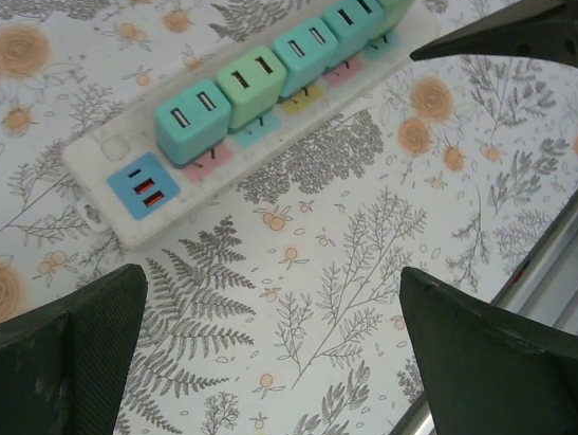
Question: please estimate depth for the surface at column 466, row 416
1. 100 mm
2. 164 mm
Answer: 1

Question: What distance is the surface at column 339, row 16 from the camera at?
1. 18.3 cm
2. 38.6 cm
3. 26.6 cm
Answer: 3

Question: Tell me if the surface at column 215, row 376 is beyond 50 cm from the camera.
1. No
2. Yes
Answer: 1

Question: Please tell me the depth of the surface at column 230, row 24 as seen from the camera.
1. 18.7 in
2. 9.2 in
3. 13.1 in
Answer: 3

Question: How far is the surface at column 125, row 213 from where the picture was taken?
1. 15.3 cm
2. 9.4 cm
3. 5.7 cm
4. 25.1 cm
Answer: 4

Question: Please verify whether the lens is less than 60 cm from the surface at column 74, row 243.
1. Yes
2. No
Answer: 1

